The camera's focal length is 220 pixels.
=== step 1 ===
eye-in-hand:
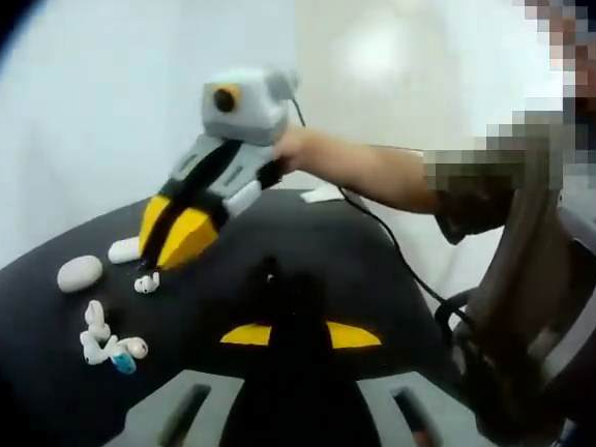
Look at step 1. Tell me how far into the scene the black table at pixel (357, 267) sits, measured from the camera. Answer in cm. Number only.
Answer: 21.0
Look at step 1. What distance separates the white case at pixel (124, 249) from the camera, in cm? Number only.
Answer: 20.3
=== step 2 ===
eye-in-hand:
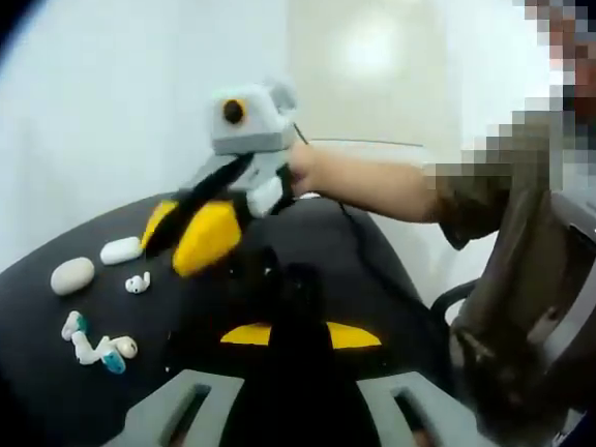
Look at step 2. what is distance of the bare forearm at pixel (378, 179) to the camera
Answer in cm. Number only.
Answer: 25.6
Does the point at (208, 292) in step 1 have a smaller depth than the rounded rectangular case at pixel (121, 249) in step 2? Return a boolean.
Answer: True
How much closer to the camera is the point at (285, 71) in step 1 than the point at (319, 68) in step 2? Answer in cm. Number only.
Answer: 44.6
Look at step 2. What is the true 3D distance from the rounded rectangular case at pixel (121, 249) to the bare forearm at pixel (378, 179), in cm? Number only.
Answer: 33.0
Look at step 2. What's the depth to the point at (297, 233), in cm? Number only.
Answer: 29.1
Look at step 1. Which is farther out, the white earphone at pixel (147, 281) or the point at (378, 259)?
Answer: point at (378, 259)
